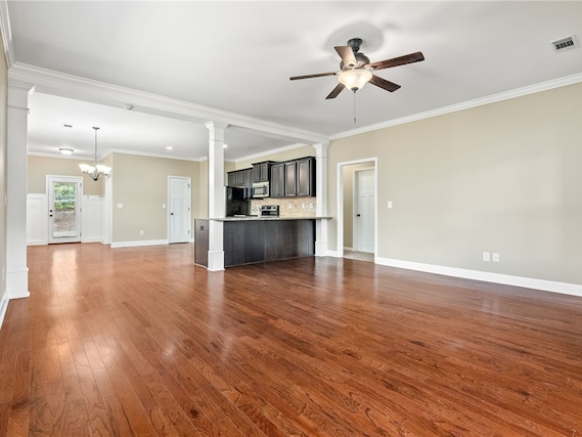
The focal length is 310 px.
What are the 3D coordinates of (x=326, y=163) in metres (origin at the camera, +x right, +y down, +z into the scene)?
(0.80, -1.24, 6.95)

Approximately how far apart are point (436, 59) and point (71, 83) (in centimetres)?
424

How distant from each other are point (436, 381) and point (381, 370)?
12.6 inches

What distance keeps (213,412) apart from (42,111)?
598 centimetres

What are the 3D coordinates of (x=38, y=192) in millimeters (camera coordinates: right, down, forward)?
(-7147, -723, 8762)

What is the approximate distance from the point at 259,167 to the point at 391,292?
18.2 ft

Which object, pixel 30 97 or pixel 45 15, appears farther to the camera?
pixel 30 97

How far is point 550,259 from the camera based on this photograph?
3.92 meters

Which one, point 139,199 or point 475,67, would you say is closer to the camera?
point 475,67

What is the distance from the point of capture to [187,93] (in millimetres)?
4271

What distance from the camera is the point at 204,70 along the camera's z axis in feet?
11.7

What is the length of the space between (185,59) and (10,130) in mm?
2121

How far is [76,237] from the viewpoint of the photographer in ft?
30.9

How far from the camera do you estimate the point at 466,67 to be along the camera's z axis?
3.50 metres

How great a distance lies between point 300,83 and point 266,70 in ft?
1.75

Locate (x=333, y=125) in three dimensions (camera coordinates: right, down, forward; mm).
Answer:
(823, -1782, 5939)

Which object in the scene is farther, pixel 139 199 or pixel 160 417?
pixel 139 199

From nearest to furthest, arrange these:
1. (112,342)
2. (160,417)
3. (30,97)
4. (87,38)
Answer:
1. (160,417)
2. (112,342)
3. (87,38)
4. (30,97)

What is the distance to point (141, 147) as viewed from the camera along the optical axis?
8119 millimetres

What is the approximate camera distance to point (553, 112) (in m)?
3.90

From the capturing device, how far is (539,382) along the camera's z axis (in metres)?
1.86

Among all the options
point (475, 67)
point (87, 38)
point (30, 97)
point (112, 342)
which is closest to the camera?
point (112, 342)

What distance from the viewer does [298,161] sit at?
731 centimetres
